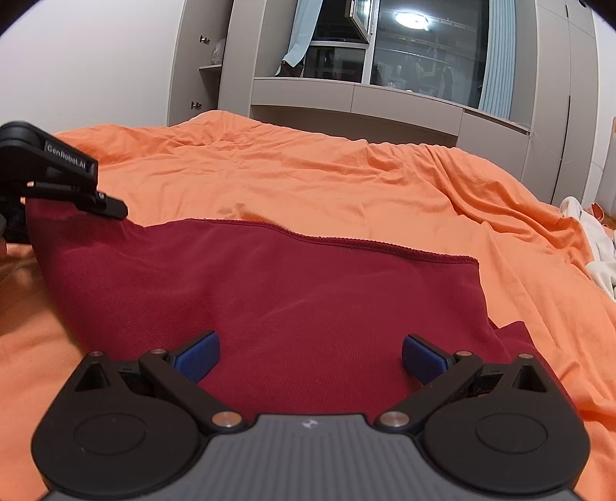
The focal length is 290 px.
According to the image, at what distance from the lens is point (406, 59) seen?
1.896 m

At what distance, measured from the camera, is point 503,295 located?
1.023 feet

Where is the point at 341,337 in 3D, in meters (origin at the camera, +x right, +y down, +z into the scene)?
(0.019, 0.044, 0.180)

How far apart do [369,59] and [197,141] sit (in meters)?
1.764

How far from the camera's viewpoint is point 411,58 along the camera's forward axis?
6.161ft

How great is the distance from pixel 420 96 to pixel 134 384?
1795 mm

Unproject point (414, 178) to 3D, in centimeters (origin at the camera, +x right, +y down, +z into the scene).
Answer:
(28.6, -25.0, 72.7)

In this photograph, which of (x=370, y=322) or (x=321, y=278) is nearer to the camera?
(x=370, y=322)

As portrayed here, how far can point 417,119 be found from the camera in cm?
143.1

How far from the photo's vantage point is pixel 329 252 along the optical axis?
0.302m

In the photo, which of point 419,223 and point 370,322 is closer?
point 370,322

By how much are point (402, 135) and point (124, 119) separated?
176.5cm

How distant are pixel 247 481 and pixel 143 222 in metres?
0.437

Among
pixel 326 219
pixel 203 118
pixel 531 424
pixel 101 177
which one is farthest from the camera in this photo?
pixel 203 118

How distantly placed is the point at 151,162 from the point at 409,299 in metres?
0.768

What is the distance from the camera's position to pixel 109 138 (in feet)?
2.166

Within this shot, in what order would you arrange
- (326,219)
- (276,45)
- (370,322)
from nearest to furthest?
(370,322) < (326,219) < (276,45)

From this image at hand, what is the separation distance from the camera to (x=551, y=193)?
1.289 meters

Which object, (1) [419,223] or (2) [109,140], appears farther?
(2) [109,140]

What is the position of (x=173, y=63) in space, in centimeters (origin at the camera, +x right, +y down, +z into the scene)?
(-96.3, -143.7, 143.4)

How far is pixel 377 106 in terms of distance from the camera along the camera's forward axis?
1468 millimetres

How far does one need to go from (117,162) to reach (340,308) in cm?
85.5

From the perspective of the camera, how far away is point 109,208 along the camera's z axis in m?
0.192
